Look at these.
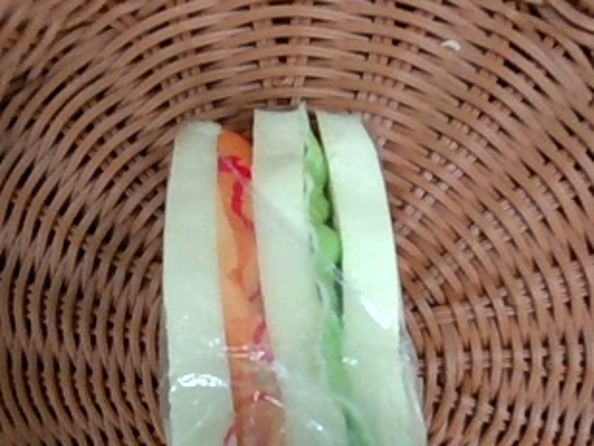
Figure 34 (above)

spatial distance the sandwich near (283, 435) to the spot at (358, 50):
4.2 in
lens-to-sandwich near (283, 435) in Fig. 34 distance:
5.5 in
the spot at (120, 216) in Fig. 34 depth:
8.3 in
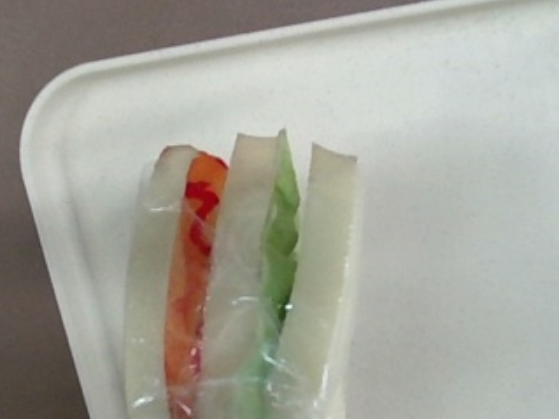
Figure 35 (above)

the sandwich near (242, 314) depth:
5.1 in
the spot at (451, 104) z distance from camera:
9.3 in
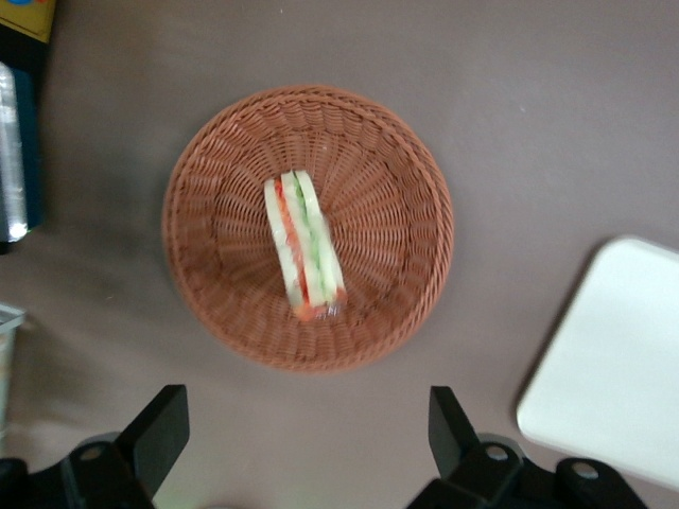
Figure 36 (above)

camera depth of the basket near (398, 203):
17.6 in
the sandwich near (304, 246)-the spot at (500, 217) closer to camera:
The sandwich near (304, 246)
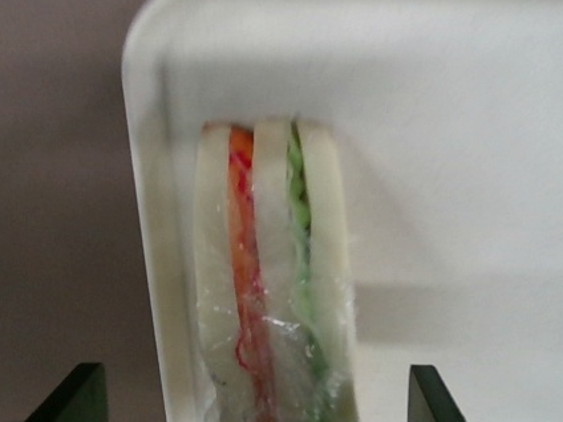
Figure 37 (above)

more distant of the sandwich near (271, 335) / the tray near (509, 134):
The tray
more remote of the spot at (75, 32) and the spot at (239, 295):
The spot at (75, 32)
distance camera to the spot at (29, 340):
9.9 in
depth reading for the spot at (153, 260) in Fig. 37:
8.2 in
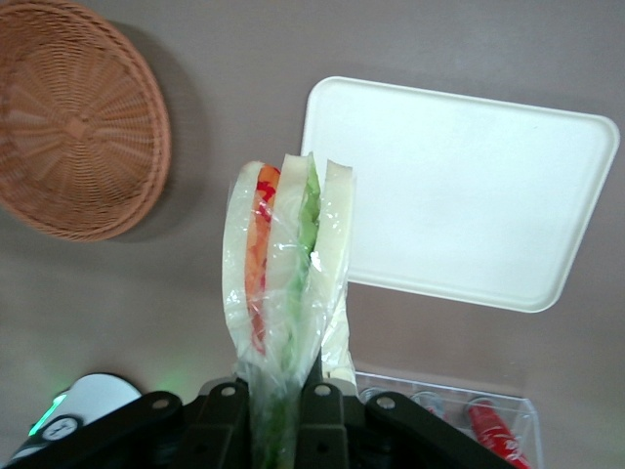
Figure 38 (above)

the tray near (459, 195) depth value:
19.7 in
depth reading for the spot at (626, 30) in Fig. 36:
16.0 in
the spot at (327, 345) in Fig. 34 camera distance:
5.8 in
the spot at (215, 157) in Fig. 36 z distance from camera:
16.5 in
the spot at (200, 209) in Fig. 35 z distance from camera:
6.0 in
